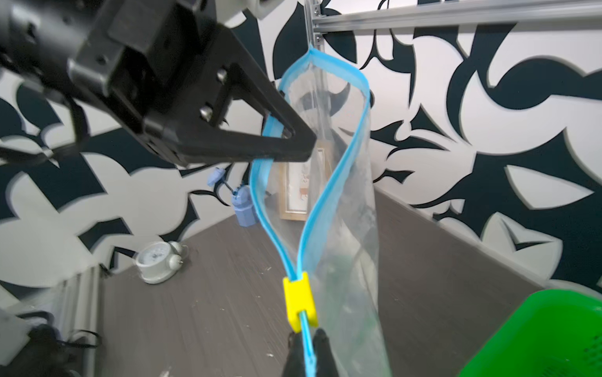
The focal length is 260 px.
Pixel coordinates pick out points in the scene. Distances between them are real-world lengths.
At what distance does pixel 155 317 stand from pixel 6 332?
0.217 meters

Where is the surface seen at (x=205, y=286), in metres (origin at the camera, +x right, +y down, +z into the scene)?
(-0.206, 0.199, 0.582)

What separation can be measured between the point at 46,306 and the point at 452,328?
848 mm

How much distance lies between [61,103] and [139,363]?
1.615ft

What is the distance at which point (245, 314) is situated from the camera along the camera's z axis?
509 mm

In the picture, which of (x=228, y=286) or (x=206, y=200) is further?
(x=206, y=200)

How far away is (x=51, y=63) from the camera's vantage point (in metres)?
0.128

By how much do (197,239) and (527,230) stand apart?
2.423 feet

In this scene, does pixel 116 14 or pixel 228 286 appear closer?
pixel 116 14

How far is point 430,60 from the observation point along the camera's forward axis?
50.8 cm

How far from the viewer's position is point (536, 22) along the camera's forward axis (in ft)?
1.163

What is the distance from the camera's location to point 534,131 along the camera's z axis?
0.401 metres

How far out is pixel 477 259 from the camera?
51.2 cm

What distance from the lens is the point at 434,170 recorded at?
0.591m

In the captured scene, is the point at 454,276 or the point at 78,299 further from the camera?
the point at 78,299

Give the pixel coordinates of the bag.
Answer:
(351, 215)

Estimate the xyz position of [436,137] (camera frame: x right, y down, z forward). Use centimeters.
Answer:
(29.4, -10.2, 55.5)

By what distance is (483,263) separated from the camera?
1.641 ft

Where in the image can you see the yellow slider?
(299, 299)
